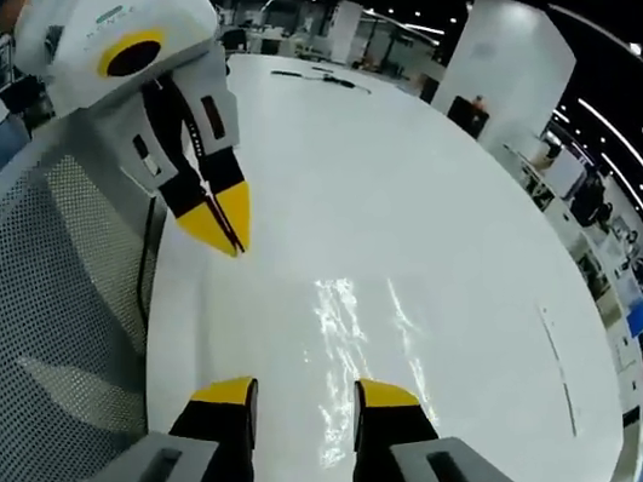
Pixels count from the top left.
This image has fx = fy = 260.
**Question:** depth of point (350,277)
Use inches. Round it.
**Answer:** approx. 10 inches

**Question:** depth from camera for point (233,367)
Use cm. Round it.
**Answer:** approx. 17 centimeters

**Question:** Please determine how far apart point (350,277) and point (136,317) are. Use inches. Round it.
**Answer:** approx. 8 inches

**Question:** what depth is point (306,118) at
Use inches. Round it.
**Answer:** approx. 21 inches

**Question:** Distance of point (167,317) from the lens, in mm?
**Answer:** approx. 180 millimeters

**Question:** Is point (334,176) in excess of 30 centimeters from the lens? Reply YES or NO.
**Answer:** YES

